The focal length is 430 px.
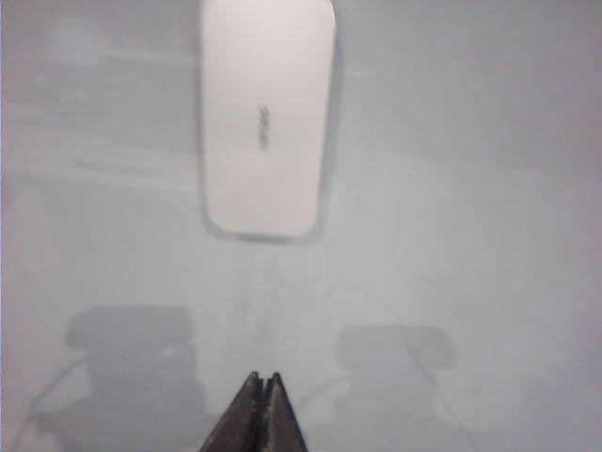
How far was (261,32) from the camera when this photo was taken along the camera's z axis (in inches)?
7.69

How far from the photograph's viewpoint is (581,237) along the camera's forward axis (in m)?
0.265

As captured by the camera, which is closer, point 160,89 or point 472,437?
point 160,89

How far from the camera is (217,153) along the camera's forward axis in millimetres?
220

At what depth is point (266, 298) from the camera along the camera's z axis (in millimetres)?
281

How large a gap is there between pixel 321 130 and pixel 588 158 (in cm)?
15.7

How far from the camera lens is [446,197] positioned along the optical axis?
0.255 meters

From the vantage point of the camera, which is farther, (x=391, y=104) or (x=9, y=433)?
(x=9, y=433)

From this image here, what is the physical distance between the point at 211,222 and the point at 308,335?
0.336 feet

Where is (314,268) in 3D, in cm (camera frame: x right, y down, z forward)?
(0.5, 2.8, 27.3)

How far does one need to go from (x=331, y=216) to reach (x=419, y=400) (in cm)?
15.4

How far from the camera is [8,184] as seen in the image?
0.820ft

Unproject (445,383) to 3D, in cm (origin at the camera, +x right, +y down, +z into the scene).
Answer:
(9.8, 11.3, 30.4)

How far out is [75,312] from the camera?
0.284 m

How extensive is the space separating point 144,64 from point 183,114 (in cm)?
3.1

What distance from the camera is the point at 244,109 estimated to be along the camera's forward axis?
210mm

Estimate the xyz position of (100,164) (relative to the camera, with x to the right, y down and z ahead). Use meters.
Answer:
(-0.118, -0.034, 0.246)

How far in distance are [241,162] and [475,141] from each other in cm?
13.1

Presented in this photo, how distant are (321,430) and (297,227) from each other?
0.169 meters

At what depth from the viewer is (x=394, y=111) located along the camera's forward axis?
0.235 metres
